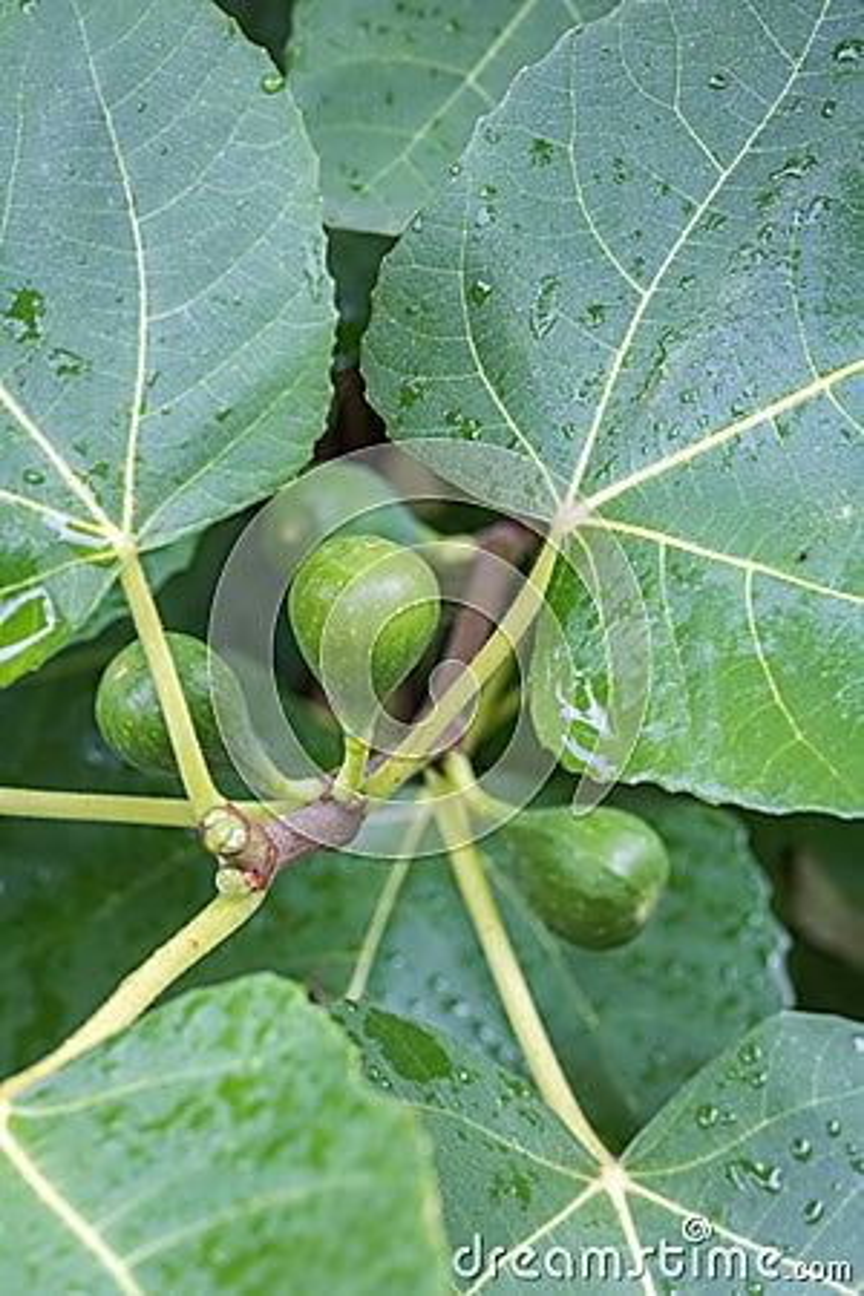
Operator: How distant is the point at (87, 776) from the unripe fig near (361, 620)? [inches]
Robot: Approx. 9.2 inches.
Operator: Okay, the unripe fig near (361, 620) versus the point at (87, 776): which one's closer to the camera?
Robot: The unripe fig near (361, 620).
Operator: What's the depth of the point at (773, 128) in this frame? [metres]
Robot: Approx. 0.607 metres.
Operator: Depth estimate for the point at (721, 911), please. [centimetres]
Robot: Approx. 79.4 centimetres.
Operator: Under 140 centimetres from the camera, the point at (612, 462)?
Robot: Yes.
